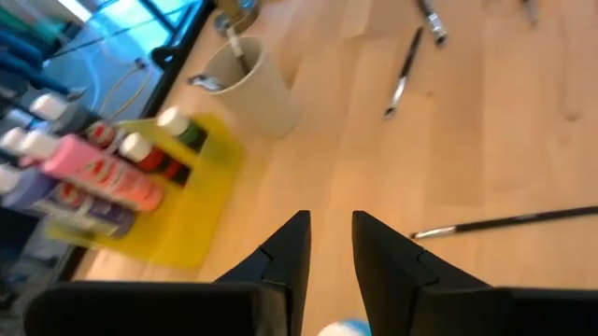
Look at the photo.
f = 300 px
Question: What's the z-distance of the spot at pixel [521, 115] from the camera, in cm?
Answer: ~27.3 centimeters

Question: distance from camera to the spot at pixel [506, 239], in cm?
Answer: ~23.4 centimeters

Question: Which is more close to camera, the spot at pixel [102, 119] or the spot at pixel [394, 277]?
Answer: the spot at pixel [394, 277]

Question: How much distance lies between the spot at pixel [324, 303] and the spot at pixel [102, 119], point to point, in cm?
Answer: ~37.7 centimeters

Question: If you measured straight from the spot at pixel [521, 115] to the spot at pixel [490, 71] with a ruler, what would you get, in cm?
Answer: ~6.2 centimeters

